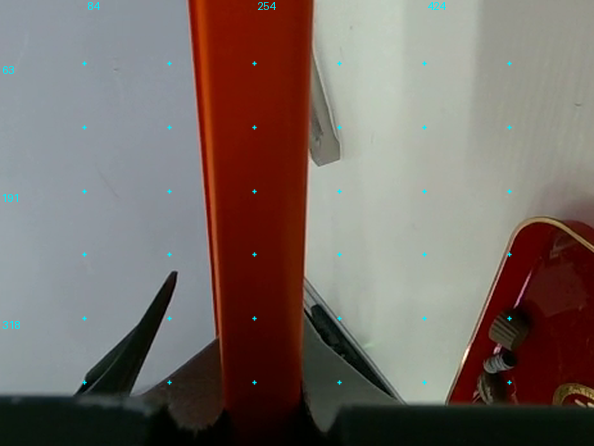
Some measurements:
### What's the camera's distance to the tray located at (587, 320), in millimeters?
About 279 millimeters

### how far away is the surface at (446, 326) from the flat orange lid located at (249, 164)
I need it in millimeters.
About 387 millimeters

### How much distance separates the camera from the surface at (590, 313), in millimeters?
About 275 millimeters

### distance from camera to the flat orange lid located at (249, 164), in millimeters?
About 60 millimeters

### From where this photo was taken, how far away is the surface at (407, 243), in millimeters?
About 434 millimeters

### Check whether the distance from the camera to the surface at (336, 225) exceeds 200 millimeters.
Yes

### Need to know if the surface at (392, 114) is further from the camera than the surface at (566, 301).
Yes

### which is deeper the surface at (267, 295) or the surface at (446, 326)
The surface at (446, 326)

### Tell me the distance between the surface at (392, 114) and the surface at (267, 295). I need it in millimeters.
About 354 millimeters

